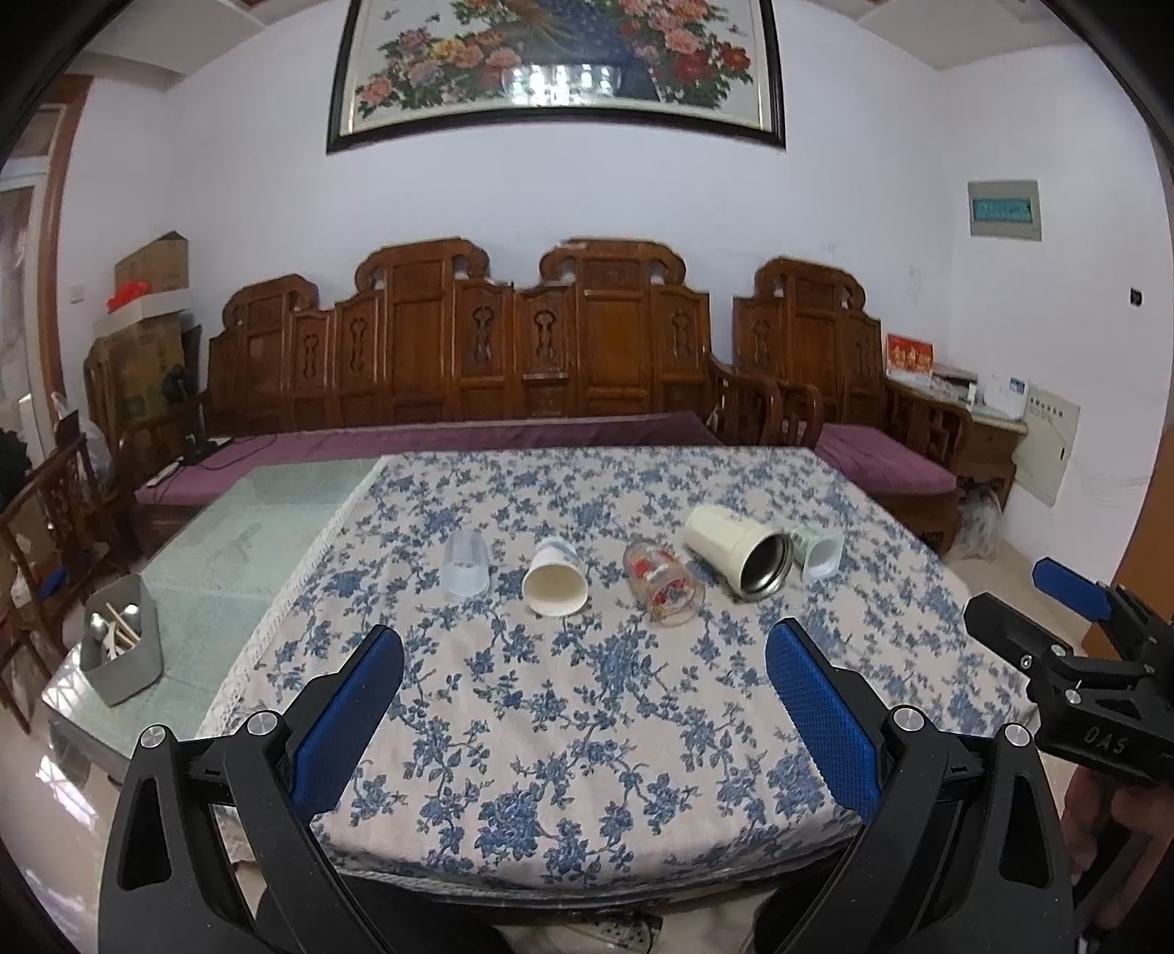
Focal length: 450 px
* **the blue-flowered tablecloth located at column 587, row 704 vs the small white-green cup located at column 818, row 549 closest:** The blue-flowered tablecloth
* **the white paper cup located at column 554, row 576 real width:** 2.9 inches
